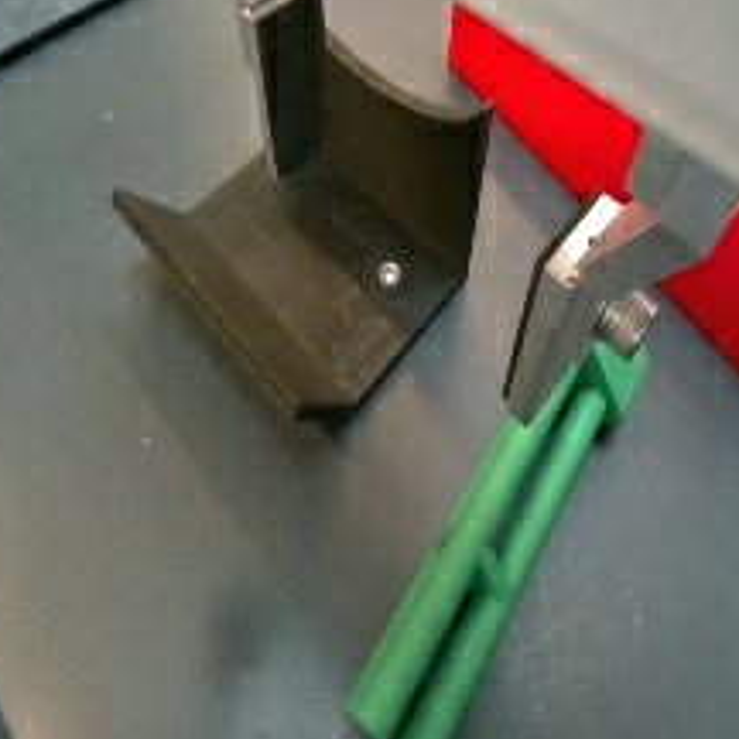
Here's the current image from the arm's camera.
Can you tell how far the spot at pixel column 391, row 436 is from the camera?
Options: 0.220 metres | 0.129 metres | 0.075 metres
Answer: 0.220 metres
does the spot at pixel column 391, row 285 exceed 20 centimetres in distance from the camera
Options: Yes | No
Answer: Yes
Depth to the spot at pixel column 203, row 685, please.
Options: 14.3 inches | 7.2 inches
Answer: 7.2 inches
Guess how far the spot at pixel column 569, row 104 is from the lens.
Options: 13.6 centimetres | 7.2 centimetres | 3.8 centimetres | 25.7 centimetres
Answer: 25.7 centimetres
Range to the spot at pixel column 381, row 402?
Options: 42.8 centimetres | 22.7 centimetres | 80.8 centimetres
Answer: 22.7 centimetres
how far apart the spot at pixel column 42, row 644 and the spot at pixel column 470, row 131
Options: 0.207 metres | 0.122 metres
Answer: 0.207 metres
